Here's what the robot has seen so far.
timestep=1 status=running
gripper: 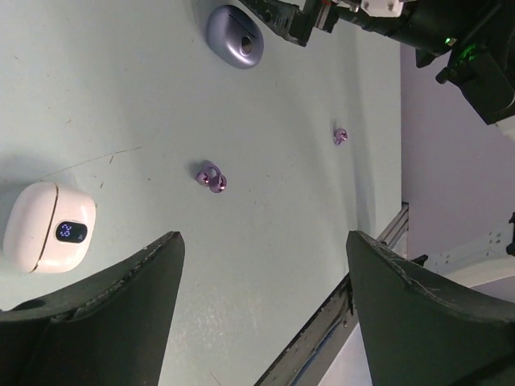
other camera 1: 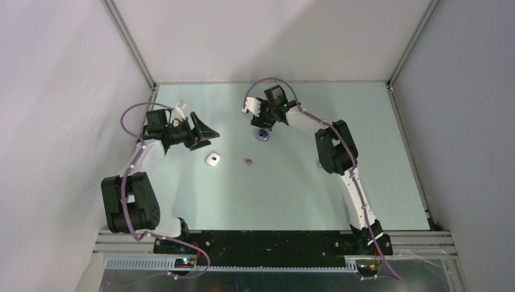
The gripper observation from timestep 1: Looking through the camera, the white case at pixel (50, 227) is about 0.20 metres away.
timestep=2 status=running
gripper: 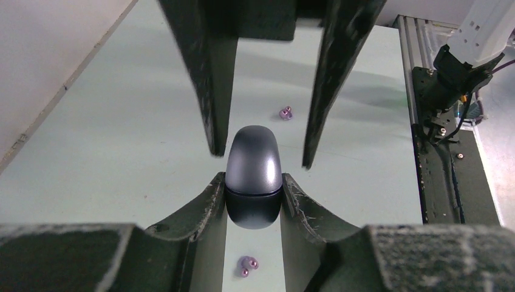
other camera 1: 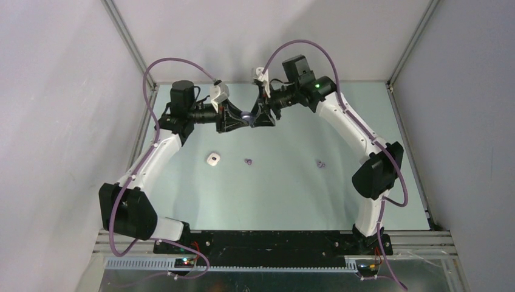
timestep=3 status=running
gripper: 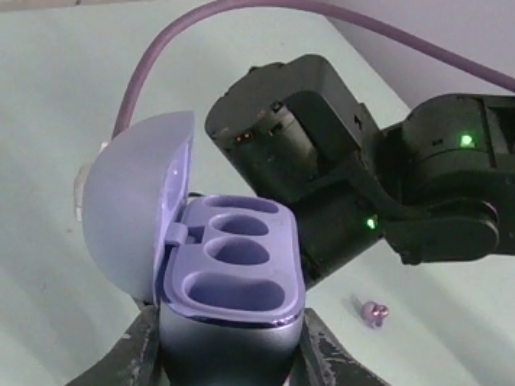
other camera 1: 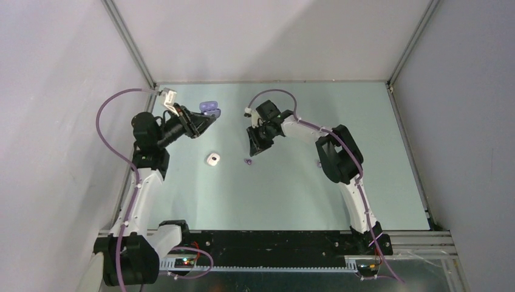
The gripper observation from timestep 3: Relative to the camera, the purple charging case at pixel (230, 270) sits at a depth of 0.12 metres.
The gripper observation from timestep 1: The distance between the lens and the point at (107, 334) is 0.08 metres.
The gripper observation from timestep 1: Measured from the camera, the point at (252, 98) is 0.37 metres away.
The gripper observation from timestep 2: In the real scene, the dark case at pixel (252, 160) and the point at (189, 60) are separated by 0.06 metres, point to point.
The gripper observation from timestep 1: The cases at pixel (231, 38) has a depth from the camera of 0.31 metres.
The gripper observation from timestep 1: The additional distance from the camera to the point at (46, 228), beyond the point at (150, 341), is 0.09 metres.
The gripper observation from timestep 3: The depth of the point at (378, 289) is 0.63 metres.
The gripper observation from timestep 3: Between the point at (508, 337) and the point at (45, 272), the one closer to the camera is the point at (45, 272).
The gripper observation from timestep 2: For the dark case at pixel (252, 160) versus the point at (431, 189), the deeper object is the point at (431, 189).
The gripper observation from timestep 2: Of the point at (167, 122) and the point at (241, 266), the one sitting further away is the point at (167, 122).
